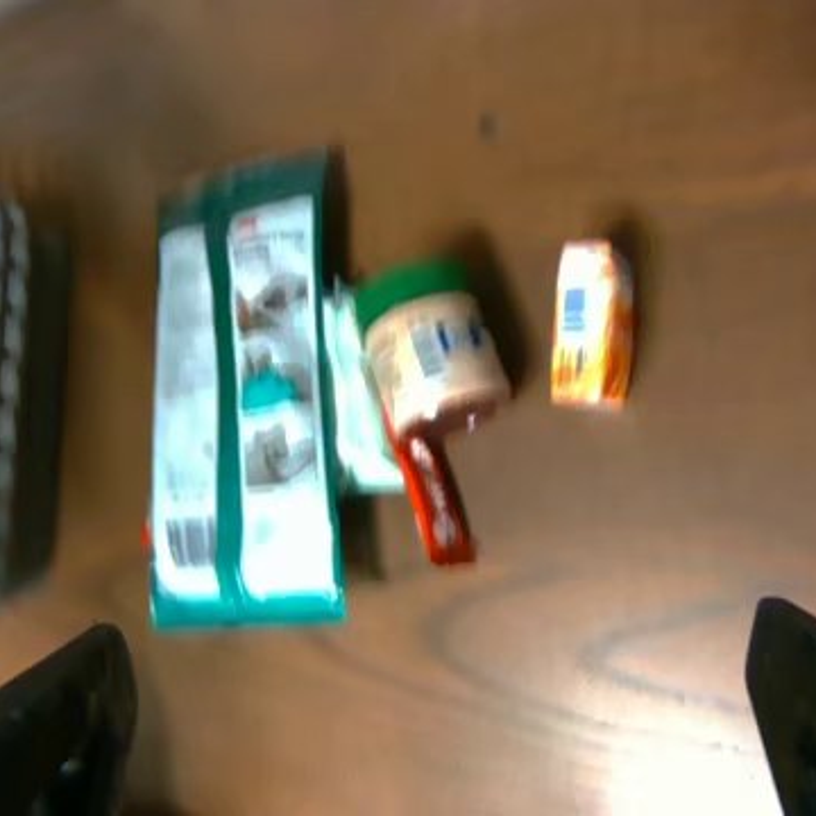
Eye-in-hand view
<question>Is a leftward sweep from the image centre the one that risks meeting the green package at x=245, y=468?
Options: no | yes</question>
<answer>yes</answer>
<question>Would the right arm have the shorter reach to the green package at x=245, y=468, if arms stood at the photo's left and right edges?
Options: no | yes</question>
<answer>no</answer>
